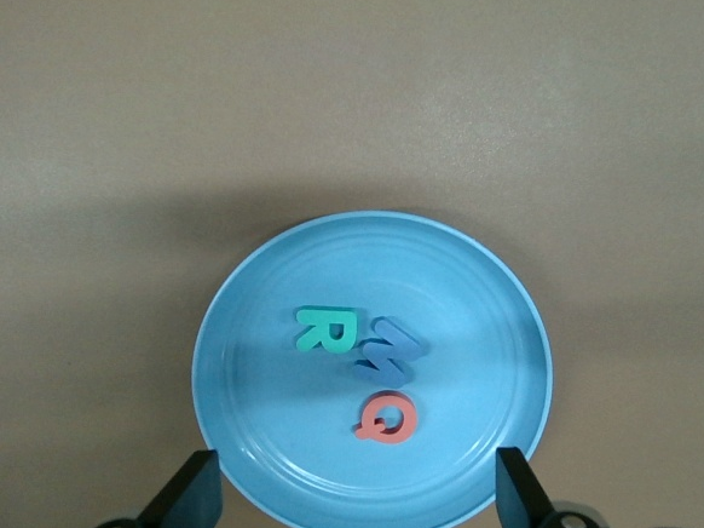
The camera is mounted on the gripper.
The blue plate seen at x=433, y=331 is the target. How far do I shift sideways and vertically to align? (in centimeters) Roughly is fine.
Right: 4 cm, up: 2 cm.
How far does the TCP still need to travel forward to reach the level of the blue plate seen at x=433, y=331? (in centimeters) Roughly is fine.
Around 11 cm.
